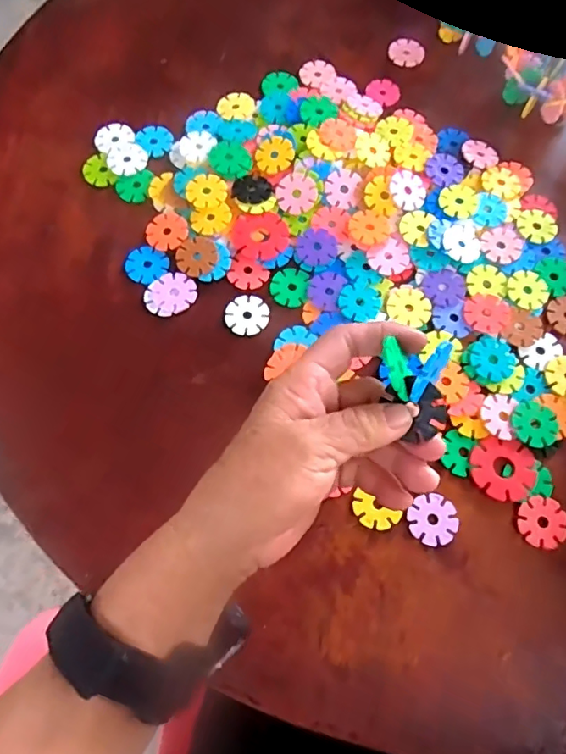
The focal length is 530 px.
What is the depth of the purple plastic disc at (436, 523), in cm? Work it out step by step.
Opposite edges: (432, 492), (433, 547)
Real size: about 3.5 cm
Size in the image = sqrt((433 - 432)^2 + (547 - 492)^2) = 55 px
Depth = focal length * real size / size in the image = 530 * 3.5 / 55 = 33.7 cm
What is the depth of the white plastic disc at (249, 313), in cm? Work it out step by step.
Opposite edges: (223, 315), (269, 315)
Real size: about 3.4 cm
Size in the image = 269 - 223 = 46 px
Depth = focal length * real size / size in the image = 530 * 3.4 / 46 = 39.2 cm
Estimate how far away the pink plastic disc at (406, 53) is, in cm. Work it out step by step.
Opposite edges: (387, 53), (425, 53)
Real size: about 3.5 cm
Size in the image = 425 - 387 = 38 px
Depth = focal length * real size / size in the image = 530 * 3.5 / 38 = 48.8 cm
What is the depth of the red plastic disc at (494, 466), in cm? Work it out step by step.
Opposite edges: (469, 472), (536, 472)
Real size: about 4.4 cm
Size in the image = 536 - 469 = 67 px
Depth = focal length * real size / size in the image = 530 * 4.4 / 67 = 34.8 cm
